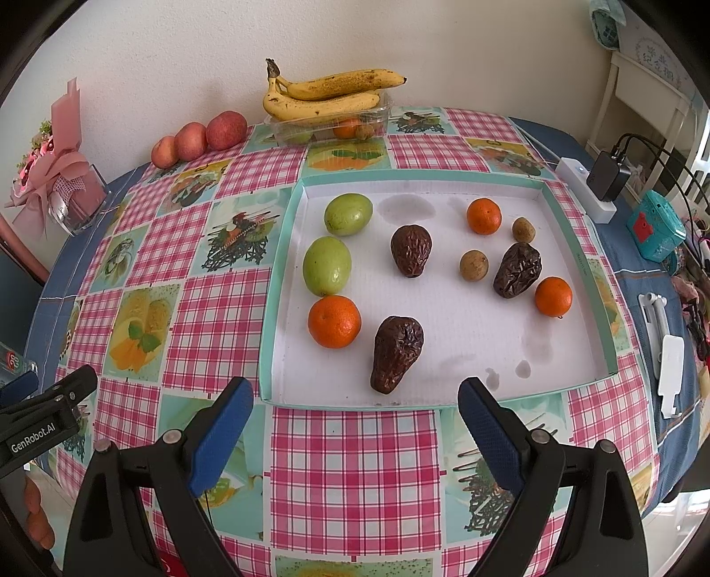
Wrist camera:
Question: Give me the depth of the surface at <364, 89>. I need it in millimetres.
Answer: 304 millimetres

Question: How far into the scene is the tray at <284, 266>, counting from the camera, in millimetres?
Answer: 226 millimetres

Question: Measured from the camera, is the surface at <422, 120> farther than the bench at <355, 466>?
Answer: Yes

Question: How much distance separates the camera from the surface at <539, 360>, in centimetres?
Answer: 18.1 centimetres

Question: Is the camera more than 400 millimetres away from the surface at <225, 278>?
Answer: No

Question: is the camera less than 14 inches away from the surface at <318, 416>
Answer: Yes

